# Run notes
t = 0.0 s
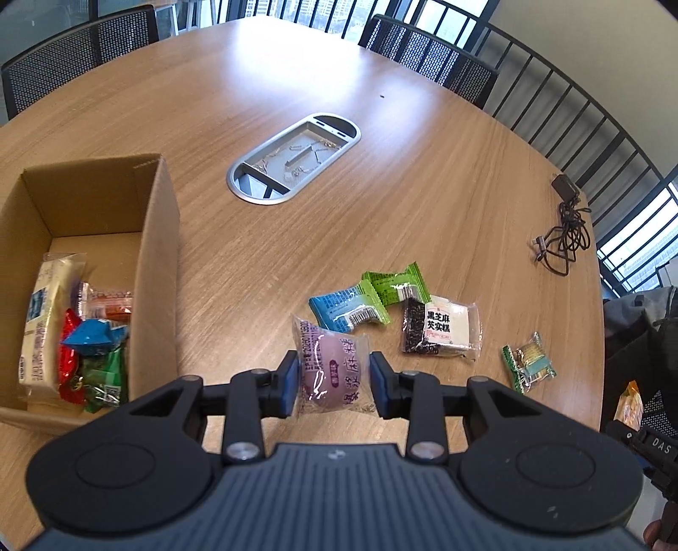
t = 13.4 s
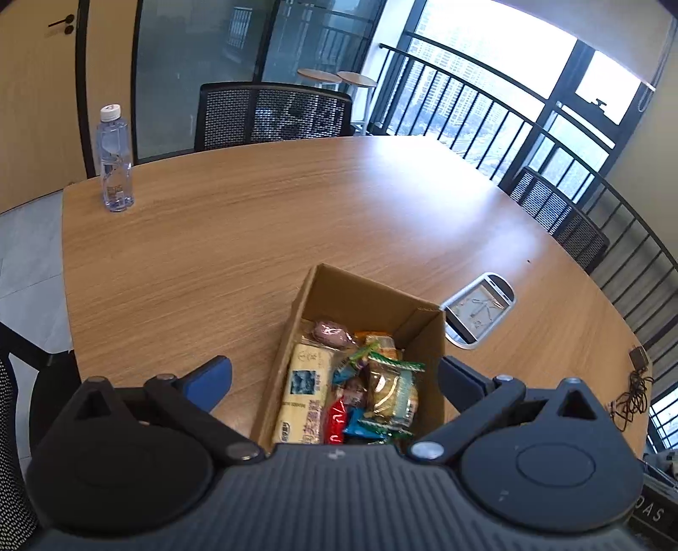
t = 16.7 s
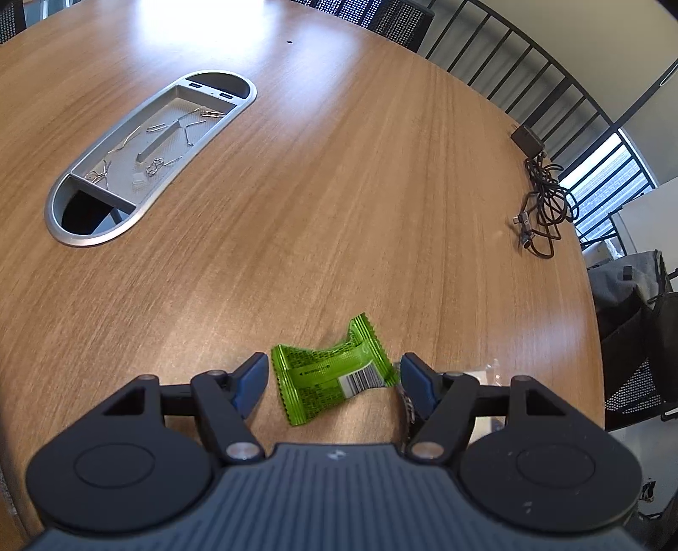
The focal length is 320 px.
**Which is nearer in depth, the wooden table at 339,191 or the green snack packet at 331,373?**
the green snack packet

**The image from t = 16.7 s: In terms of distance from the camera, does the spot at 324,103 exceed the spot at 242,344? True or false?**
true

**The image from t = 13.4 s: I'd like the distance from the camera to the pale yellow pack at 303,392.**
301 millimetres

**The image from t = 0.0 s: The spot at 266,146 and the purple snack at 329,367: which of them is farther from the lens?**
the spot at 266,146

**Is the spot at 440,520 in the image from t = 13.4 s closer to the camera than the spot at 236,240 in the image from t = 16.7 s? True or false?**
true

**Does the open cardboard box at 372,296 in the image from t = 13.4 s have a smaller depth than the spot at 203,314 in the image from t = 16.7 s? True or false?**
false

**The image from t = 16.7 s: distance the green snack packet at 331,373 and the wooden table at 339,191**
156 millimetres

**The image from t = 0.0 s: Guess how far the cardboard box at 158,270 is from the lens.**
194 millimetres

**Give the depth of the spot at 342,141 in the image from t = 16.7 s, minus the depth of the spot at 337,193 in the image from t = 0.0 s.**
-90 millimetres

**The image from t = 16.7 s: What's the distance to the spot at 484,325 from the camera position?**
251 millimetres

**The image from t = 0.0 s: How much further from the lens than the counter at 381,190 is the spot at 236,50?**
144 millimetres

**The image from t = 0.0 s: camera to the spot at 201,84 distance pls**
443 millimetres

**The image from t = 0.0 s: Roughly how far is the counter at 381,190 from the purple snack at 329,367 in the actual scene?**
314 millimetres

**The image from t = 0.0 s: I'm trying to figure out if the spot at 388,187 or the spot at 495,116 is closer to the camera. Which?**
the spot at 388,187

